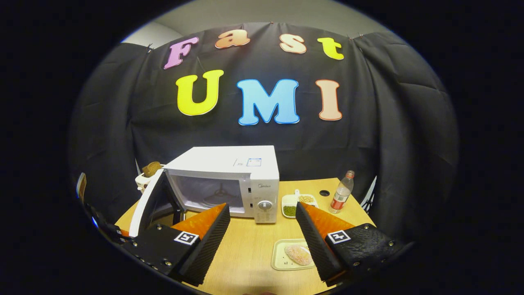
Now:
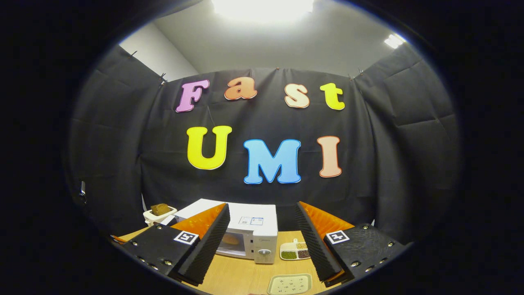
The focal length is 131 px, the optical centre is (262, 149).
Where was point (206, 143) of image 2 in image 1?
[196, 89]
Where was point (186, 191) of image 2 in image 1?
[177, 142]
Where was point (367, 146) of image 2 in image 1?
[368, 97]
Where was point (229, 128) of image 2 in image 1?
[221, 71]
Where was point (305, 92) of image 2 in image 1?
[302, 41]
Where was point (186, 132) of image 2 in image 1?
[175, 84]
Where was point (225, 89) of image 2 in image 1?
[215, 41]
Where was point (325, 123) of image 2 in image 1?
[324, 69]
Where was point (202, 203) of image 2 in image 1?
[195, 150]
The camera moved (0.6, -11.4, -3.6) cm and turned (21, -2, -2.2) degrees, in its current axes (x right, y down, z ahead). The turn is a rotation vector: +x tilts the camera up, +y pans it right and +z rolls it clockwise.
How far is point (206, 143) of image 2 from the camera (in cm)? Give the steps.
Same point in image 1: (196, 89)
Lens distortion: too large to triangulate
Depth ≈ 79.3 cm
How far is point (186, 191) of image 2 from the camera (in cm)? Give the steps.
Same point in image 1: (177, 142)
Lens distortion: too large to triangulate
Depth ≈ 73.3 cm
